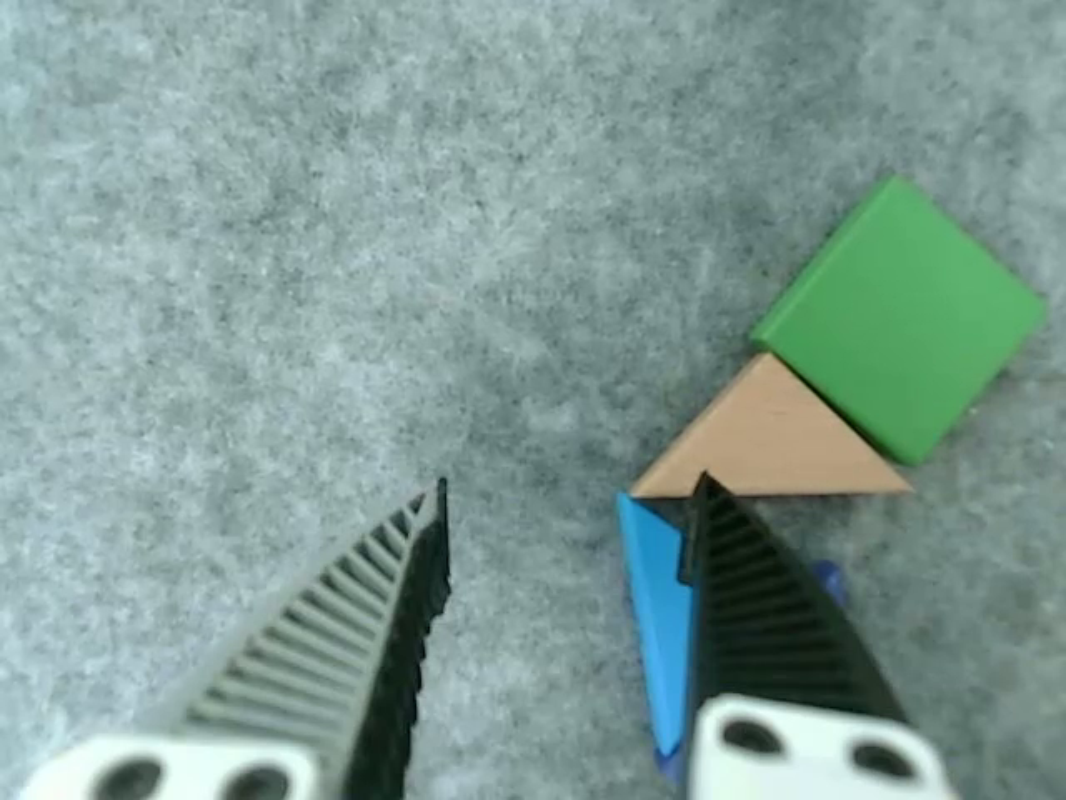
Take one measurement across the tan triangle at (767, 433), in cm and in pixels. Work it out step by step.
Real size ≈ 2.4 cm
Endpoints: (766, 352), (769, 495)
Size in the image = √((769 - 766)² + (495 - 352)²) = 143 px
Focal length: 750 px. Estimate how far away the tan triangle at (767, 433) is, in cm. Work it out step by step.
Distance from the camera = focal length · real size / size in the image = 750 · 2.4 / 143 = 12.6 cm
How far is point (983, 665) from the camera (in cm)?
14.3
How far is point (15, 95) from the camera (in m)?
0.13
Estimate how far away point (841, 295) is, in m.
0.13
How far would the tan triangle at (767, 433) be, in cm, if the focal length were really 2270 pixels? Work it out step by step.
Distance from the camera = focal length · real size / size in the image = 2270 · 2.4 / 143 = 38.1 cm
